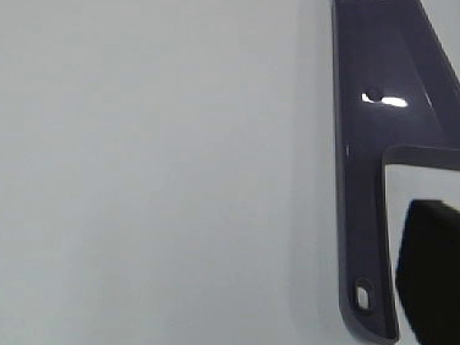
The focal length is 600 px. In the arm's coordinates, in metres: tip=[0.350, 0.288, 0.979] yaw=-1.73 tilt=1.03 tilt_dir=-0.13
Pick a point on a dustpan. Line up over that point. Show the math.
Dustpan: pixel (393, 81)
Where the gripper would land: below the image
Error right in the image ≈ 0.177 m
Error up in the image ≈ 0.247 m
Image right, in the arm's axes = (cos(yaw), sin(yaw)) = (cos(-1.73), sin(-1.73)) = (-0.159, -0.987)
Image up, in the arm's axes = (-sin(yaw), cos(yaw)) = (0.987, -0.159)
Move = error right × image right + error up × image up = 0.177 × (-0.159, -0.987) + 0.247 × (0.987, -0.159) = (0.216, -0.214) m
New position = tip + move = (0.350, 0.288) + (0.216, -0.214) = (0.566, 0.074) m
Length of the move = √(0.216² + (-0.214)²) = 0.304 m
Lined up already (within 0.02 m)? 0.304 ≥ 0.02, so no
